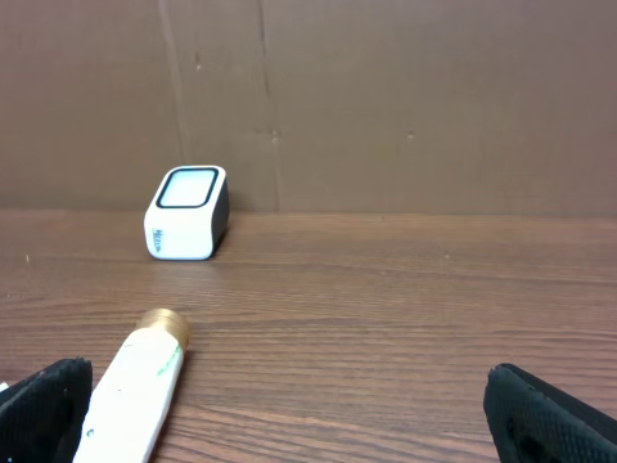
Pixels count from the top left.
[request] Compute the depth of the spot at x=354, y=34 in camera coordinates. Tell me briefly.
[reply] Approximately 54.1 centimetres.
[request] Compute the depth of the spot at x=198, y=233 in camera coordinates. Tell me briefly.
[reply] Approximately 51.4 centimetres.
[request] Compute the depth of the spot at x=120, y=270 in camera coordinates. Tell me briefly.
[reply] Approximately 51.8 centimetres.
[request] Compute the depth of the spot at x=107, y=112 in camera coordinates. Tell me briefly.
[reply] Approximately 65.0 centimetres.
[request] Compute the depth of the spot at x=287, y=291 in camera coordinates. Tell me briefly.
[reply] Approximately 46.0 centimetres.
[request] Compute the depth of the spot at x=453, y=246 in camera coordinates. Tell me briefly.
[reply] Approximately 53.6 centimetres.
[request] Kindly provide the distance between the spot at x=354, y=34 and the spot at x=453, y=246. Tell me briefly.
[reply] Roughly 30.1 centimetres in a straight line.
